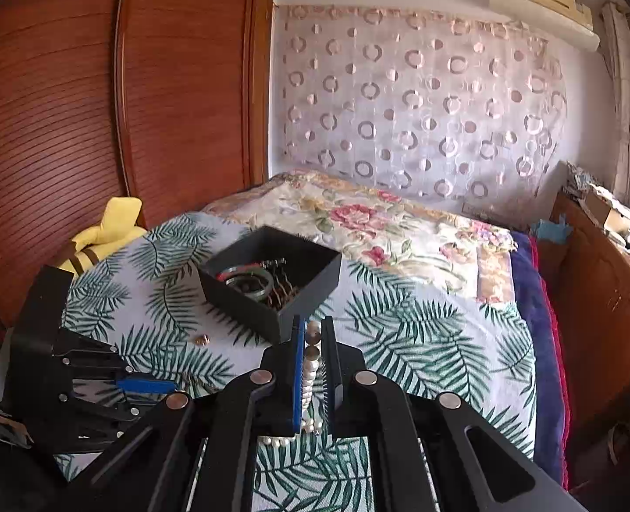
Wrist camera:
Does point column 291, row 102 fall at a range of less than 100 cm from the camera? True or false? False
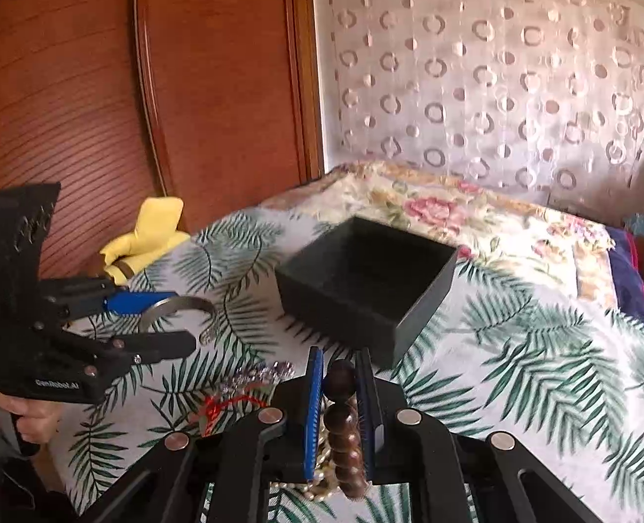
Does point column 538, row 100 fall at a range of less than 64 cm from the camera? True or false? False
